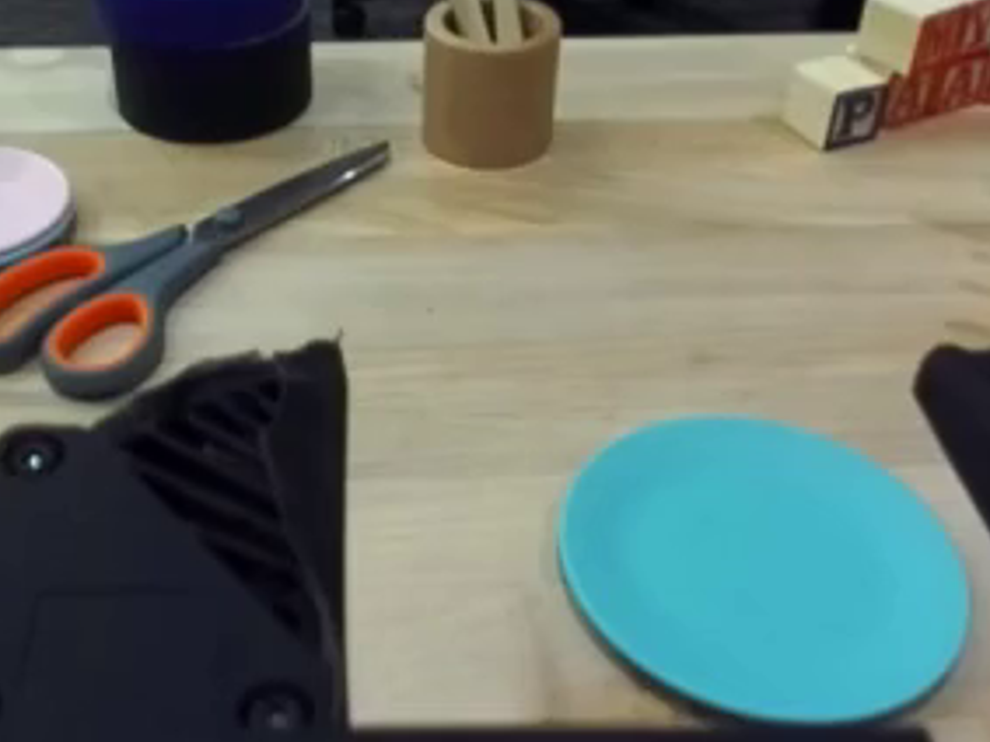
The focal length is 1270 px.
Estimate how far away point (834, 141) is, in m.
0.568
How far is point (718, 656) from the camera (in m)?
0.348
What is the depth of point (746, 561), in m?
0.375
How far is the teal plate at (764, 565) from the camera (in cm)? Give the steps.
True size ≈ 11.6 cm
Edge pixels: (557, 570), (963, 570)
Size in pixels = 963 - 557 = 406 px
Depth = focal length × true size / size in pixels = 1270 × 11.6 / 406 = 36.3 cm
